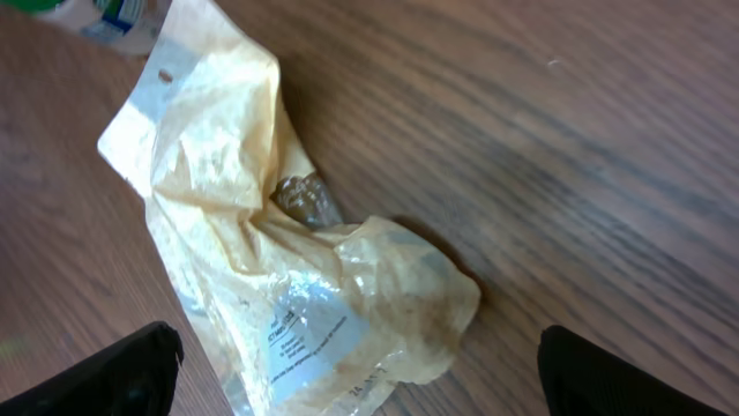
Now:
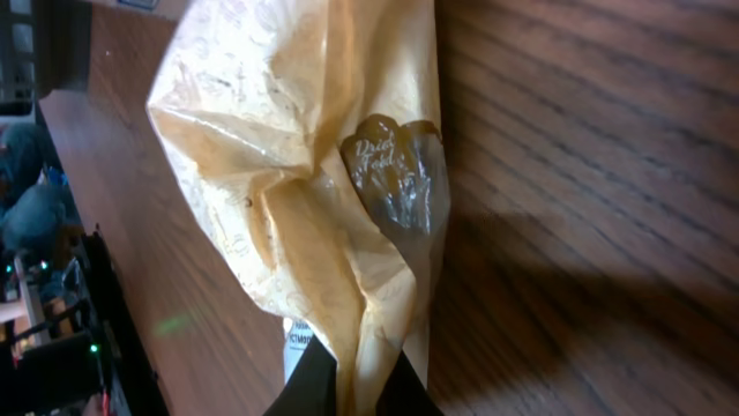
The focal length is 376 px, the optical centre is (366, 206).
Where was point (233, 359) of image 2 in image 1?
hidden
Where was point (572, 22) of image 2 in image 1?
[420, 141]
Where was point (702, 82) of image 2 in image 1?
[469, 181]
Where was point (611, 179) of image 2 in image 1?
[432, 221]
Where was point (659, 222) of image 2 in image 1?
[451, 243]
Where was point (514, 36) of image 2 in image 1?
[392, 140]
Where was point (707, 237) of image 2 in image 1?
[468, 251]
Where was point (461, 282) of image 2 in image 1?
hidden
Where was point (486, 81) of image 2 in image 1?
[375, 160]
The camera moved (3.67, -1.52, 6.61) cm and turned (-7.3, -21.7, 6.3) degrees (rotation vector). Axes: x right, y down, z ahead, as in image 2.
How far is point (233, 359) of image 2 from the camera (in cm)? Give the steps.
Match in image 1: hidden, so can't triangulate
Depth by eye ≈ 24.7 cm
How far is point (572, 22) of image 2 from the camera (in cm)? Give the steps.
Match in image 1: (420, 141)
Lens distortion: small
Corrected for the turn = (420, 141) rotated by (7.3, 21.7, -6.3) degrees = (574, 61)
Parallax in y = 61 − 22 = 39 px
Pixels from centre = 61 − 206 = -145 px
Depth = (focal length × move down − pixels from centre × move ahead) / parallax = (376 × (-1.52) − (-145) × 6.61) / 39 = (-571.52 − (-958.45)) / 39 = 386.93 / 39 = 9.9 cm
